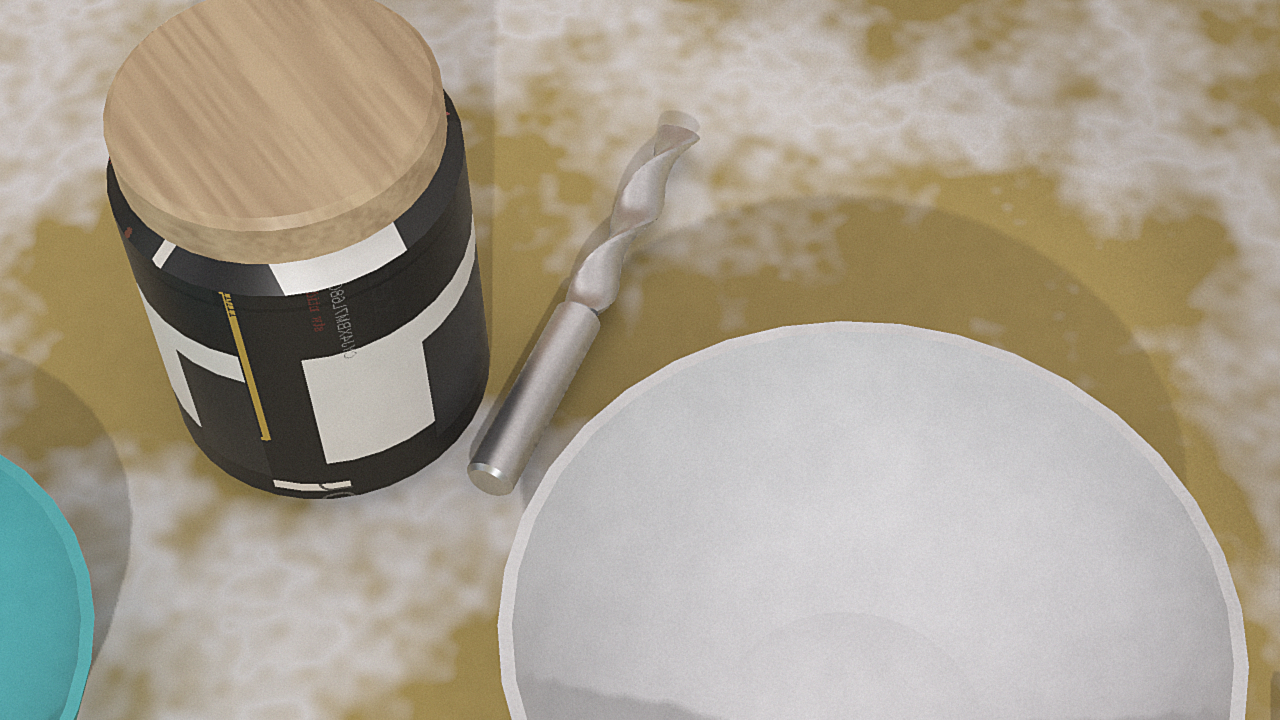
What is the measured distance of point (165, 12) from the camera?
615 mm

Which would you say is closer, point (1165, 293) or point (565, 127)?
point (1165, 293)

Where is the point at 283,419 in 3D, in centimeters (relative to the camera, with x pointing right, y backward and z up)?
(-8.4, -47.5, -1.4)

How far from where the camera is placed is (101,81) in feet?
1.962

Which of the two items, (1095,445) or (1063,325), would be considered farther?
(1063,325)

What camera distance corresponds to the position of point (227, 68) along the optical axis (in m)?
0.450

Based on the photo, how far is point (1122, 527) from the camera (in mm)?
456

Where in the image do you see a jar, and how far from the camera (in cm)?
(301, 239), 42.8 cm

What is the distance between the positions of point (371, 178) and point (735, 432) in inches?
4.29

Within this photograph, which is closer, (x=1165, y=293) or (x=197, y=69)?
(x=197, y=69)

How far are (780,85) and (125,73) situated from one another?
0.702 feet

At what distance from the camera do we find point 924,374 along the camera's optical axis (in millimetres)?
472

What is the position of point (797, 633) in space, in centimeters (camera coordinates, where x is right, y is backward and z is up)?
(3.8, -48.1, -6.5)

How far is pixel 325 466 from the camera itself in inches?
19.34

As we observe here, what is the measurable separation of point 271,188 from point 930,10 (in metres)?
0.258

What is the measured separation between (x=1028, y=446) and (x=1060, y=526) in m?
0.020

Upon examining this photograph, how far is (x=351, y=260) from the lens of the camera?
0.439 metres

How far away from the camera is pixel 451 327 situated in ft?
1.577
